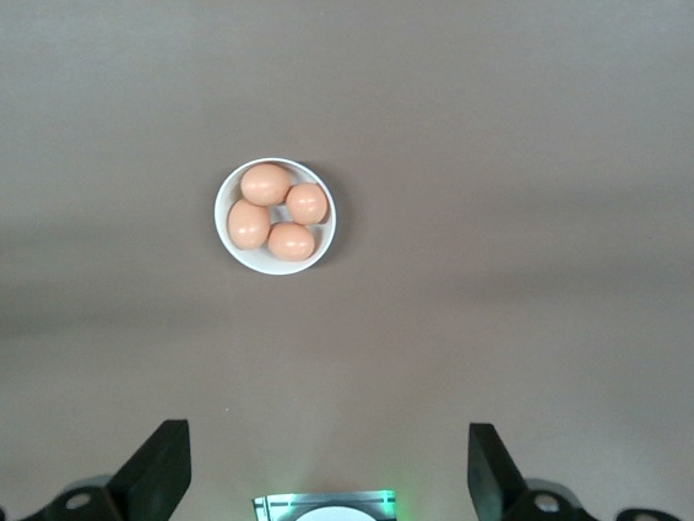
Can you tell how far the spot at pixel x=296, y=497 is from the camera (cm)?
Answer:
65.9 centimetres.
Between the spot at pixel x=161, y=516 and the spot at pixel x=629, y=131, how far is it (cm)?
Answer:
About 53.1 centimetres.
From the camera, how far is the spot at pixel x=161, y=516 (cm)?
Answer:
About 12.8 centimetres.
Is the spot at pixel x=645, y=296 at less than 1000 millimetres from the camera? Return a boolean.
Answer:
true
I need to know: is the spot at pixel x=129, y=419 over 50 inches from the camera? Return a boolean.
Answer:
false
